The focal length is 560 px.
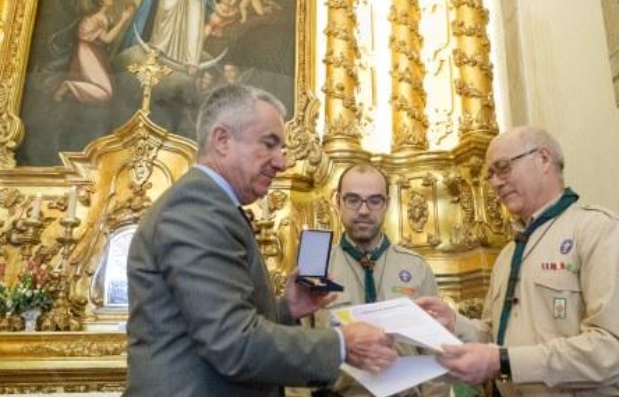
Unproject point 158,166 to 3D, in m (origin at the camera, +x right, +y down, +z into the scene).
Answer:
(-1.46, -0.30, 5.83)

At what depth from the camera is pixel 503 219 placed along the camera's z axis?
5072 mm

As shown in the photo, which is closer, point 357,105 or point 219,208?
point 219,208

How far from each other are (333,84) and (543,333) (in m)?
4.88

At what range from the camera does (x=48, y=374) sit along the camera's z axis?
4736 mm

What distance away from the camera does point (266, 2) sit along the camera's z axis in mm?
6714

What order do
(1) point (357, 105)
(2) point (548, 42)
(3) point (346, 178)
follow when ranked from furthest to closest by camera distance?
1. (1) point (357, 105)
2. (2) point (548, 42)
3. (3) point (346, 178)

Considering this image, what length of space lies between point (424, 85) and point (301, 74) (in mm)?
1371

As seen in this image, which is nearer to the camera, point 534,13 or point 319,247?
point 319,247

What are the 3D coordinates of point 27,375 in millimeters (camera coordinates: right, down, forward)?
(-2237, 1440, 4743)

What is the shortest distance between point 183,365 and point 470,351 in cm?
72

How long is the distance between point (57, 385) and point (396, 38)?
4.71 meters

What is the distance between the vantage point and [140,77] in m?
6.18

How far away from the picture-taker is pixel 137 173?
18.9 feet

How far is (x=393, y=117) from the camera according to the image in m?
6.02

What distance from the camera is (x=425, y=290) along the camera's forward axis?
2.38 m

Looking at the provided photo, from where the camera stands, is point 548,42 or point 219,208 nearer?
point 219,208

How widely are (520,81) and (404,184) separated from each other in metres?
1.58

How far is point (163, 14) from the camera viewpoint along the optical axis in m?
6.71

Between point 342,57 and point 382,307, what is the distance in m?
5.06

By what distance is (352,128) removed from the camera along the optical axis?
5931mm

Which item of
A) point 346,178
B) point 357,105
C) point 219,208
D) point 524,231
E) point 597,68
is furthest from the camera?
point 357,105

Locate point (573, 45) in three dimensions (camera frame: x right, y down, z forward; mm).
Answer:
(2274, -1318, 4637)
